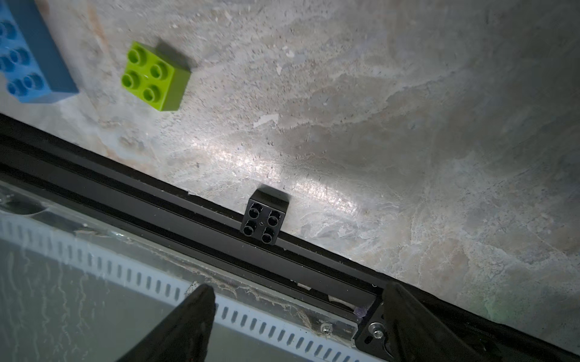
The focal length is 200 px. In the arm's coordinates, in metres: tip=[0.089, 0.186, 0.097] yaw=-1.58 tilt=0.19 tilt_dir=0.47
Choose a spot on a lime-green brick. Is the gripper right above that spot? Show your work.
Lime-green brick: pixel (154, 78)
Spot straight below the gripper: (306, 203)
Error right in the image ≈ -0.110 m
Error up in the image ≈ 0.097 m
Image right, in the arm's axes = (cos(yaw), sin(yaw)) = (cos(-1.58), sin(-1.58)) = (-0.009, -1.000)
Image up, in the arm's axes = (-sin(yaw), cos(yaw)) = (1.000, -0.009)
Move = error right × image right + error up × image up = -0.110 × (-0.009, -1.000) + 0.097 × (1.000, -0.009) = (0.098, 0.109) m
Goal = tip + move = (0.089, 0.186) + (0.098, 0.109) = (0.187, 0.295) m
Distance to move = √(0.098² + 0.109²) = 0.147 m
Lined up (within 0.02 m)? 0.147 ≥ 0.02, so no
